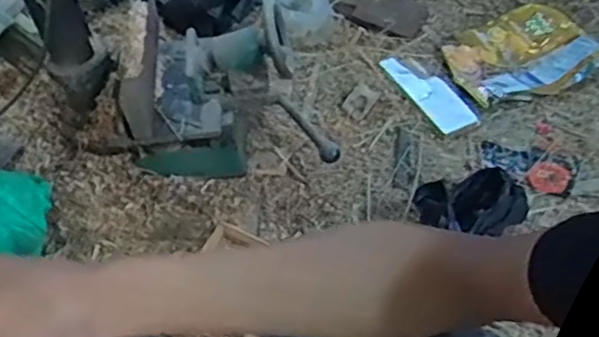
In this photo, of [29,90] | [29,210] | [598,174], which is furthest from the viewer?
[29,90]

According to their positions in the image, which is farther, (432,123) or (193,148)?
(432,123)

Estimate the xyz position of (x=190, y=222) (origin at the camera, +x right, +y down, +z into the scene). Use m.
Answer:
(-0.170, 0.085, 1.057)

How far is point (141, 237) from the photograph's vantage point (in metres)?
1.038

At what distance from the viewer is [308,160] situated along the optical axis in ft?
3.842

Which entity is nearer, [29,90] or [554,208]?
[554,208]

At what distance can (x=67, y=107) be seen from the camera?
110.7 centimetres

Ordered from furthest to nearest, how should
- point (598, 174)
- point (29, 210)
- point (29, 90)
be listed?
point (29, 90), point (598, 174), point (29, 210)

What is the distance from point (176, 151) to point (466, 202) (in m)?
0.449

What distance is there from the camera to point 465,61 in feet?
4.310

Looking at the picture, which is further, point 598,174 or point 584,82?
point 584,82

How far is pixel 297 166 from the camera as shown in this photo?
1.145 metres

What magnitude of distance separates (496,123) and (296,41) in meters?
0.427

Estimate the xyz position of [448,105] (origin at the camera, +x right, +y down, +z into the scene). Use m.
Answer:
(0.269, -0.114, 1.223)

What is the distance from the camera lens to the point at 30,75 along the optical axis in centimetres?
126.0

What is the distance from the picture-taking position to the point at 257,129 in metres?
1.188

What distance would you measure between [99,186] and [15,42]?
38.6cm

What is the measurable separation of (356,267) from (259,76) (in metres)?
0.631

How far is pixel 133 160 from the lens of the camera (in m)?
1.067

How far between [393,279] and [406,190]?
713mm

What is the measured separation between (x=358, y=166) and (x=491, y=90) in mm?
300

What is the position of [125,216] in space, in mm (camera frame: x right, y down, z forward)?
(-272, 75, 1058)

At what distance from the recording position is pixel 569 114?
3.951 feet
